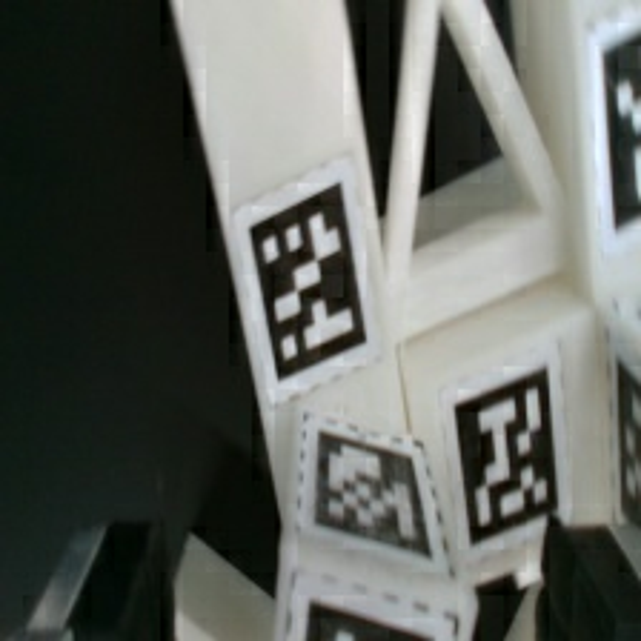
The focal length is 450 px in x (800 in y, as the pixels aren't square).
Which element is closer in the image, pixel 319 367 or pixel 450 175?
pixel 319 367

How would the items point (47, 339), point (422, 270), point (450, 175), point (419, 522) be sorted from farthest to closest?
point (47, 339) → point (450, 175) → point (422, 270) → point (419, 522)

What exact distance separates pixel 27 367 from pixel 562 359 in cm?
22.0

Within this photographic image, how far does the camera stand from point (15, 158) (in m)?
0.192

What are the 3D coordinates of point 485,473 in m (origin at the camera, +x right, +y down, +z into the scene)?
(0.036, 0.020, 0.102)

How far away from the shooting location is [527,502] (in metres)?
0.104

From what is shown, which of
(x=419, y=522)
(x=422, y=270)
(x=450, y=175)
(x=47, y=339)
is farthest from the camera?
(x=47, y=339)

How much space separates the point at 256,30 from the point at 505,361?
0.064m

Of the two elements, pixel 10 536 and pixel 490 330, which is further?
pixel 10 536

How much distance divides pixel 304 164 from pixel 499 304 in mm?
48

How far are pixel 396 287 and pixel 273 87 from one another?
0.035m

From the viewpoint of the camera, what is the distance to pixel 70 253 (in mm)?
200

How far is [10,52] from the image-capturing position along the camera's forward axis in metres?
0.184

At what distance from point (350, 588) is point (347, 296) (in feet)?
0.116

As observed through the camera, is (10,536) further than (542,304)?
Yes

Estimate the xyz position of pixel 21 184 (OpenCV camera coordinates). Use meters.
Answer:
(-0.130, -0.032, 0.194)

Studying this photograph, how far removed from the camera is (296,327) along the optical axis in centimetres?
9.6

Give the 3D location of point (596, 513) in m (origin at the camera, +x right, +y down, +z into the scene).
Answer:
(0.063, 0.026, 0.105)

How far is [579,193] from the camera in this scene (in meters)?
0.094

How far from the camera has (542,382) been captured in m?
0.099

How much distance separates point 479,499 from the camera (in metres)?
0.103

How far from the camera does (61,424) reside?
21.5 centimetres
